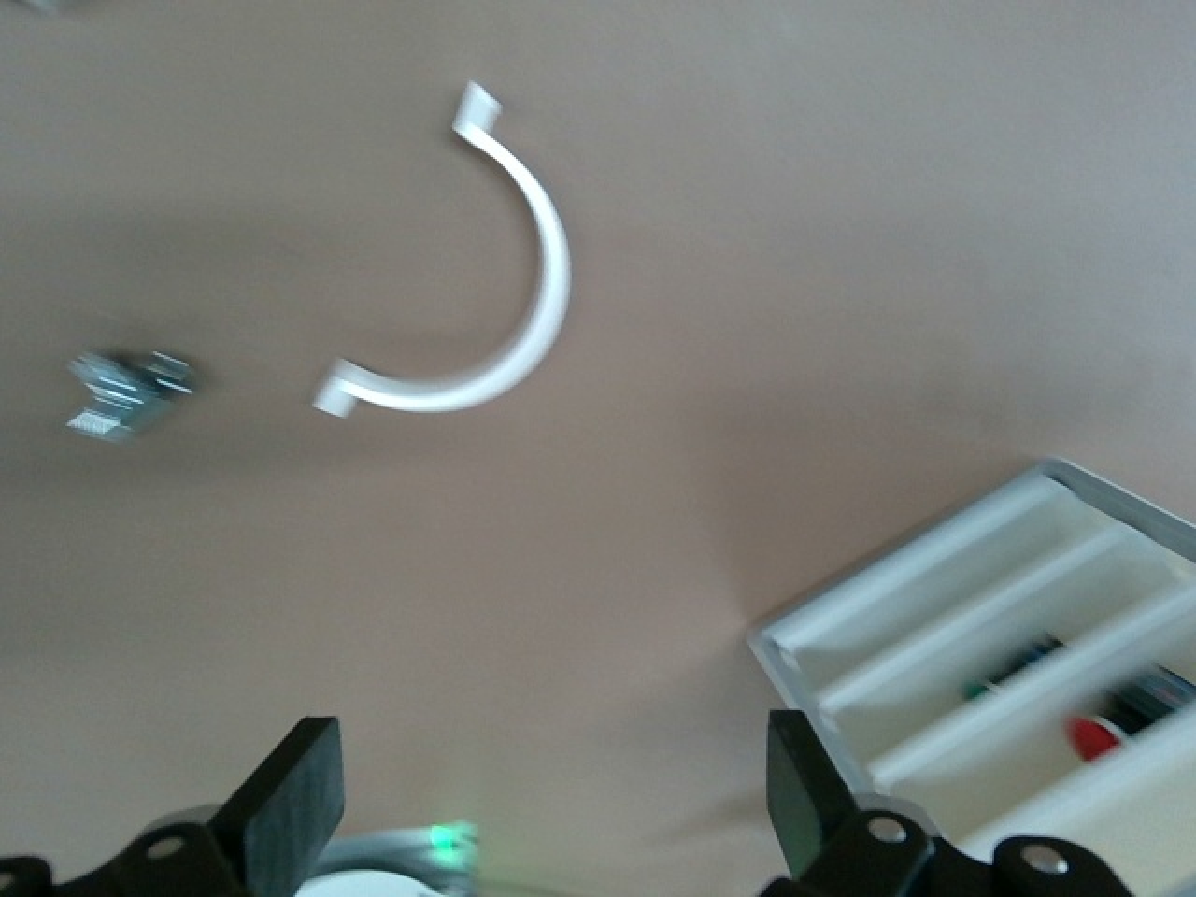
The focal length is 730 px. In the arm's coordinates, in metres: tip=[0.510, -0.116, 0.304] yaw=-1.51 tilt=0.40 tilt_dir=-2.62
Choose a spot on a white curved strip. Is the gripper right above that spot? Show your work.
White curved strip: at (479, 384)
Going straight down, the gripper lands at: (487, 344)
Error right in the picture ≈ -0.007 m
Error up in the picture ≈ -0.021 m
Picture right, in the arm's axes = (cos(yaw), sin(yaw)) = (cos(-1.51), sin(-1.51)) = (0.061, -0.998)
Picture up, in the arm's axes = (-sin(yaw), cos(yaw)) = (0.998, 0.061)
Move = error right × picture right + error up × picture up = -0.007 × (0.061, -0.998) + (-0.021) × (0.998, 0.061) = (-0.021, 0.006) m
Target = tip + move = (0.510, -0.116) + (-0.021, 0.006) = (0.489, -0.110) m
Length of the move = √((-0.021)² + 0.006²) = 0.022 m
Lined up (within 0.02 m)? 0.022 ≥ 0.02, so no
